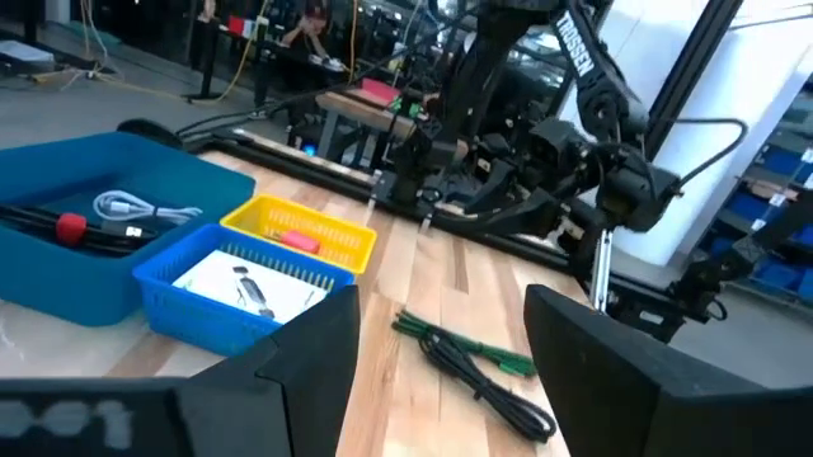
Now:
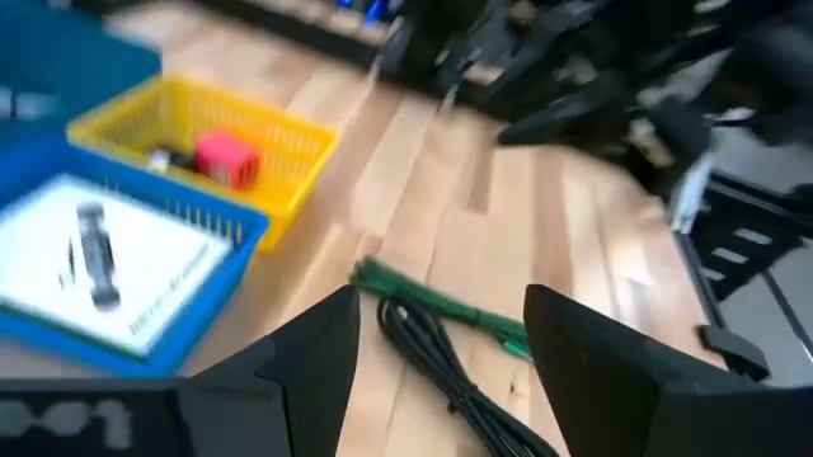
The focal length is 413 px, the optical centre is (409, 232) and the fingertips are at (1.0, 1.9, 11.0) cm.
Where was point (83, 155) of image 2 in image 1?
[232, 232]
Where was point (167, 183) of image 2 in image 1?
[286, 252]
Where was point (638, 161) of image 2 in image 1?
[565, 239]
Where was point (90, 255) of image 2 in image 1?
[249, 291]
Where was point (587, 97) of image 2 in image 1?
[532, 201]
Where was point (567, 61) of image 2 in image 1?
[514, 188]
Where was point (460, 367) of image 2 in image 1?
[478, 370]
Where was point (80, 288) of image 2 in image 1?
[250, 308]
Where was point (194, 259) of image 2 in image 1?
[308, 297]
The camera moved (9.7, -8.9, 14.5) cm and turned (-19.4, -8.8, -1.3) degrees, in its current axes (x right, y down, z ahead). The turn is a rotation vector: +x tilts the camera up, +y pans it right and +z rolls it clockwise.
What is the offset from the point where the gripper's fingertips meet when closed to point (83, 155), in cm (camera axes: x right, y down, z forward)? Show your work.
In image 1: (232, 232)
Lens distortion: small
Without the rotation = (232, 232) rotated by (19.4, 8.8, 1.3) degrees = (297, 87)
Disparity in x = 297 − 83 = 214 px
Pixels from centre = 297 − 409 = -112 px
Depth = (focal length × move right − pixels from centre × move ahead) ÷ disparity = (413 × 9.7 − (-112) × 14.5) ÷ 214 = (4006.1 − (-1624)) ÷ 214 = 5630.1 ÷ 214 = 26.3 cm
Right of the camera ≈ -21.1 cm
Down from the camera ≈ -5.0 cm
From the fingertips = (right, down, depth) − fingertips = (-21.1, -5.0, 26.3) − (1.0, 1.9, 11.0) = (-22.1, -6.9, 15.3) cm
Between the fingers? no
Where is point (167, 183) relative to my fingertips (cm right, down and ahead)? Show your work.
In image 1: (286, 252)
Lens distortion: small
Without the rotation = (286, 252) rotated by (19.4, 8.8, 1.3) degrees = (351, 108)
Disparity in x = 351 − 167 = 184 px
Pixels from centre = 351 − 409 = -58 px
Depth = (focal length × move right − pixels from centre × move ahead) ÷ disparity = (413 × 9.7 − (-58) × 14.5) ÷ 184 = (4006.1 − (-841)) ÷ 184 = 4847.1 ÷ 184 = 26.3 cm
Right of the camera ≈ -15.6 cm
Down from the camera ≈ -3.2 cm
From the fingertips = (right, down, depth) − fingertips = (-15.6, -3.2, 26.3) − (1.0, 1.9, 11.0) = (-16.6, -5.1, 15.3) cm
Between the fingers? no
